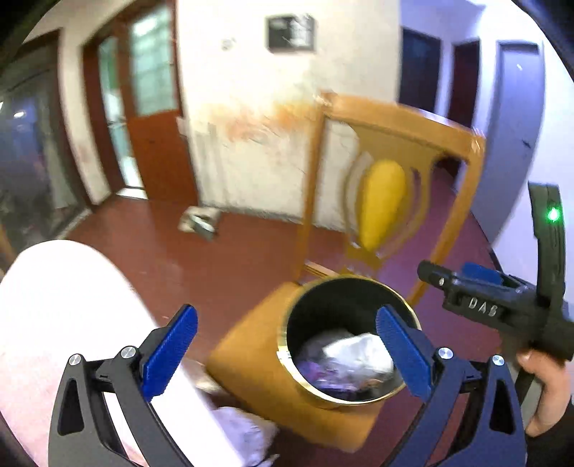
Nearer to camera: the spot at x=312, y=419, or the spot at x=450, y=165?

the spot at x=312, y=419

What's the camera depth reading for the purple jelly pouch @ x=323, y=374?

roughly 36.6 centimeters

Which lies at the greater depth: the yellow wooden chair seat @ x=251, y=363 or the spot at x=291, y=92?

the spot at x=291, y=92

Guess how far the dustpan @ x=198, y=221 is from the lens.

roughly 156.2 centimeters

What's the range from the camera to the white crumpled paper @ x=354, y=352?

roughly 38.6 centimeters

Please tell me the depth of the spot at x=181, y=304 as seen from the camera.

roughly 112.5 centimeters

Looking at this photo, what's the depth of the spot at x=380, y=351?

roughly 37.7 centimeters

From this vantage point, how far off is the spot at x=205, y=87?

roughly 112.3 centimeters

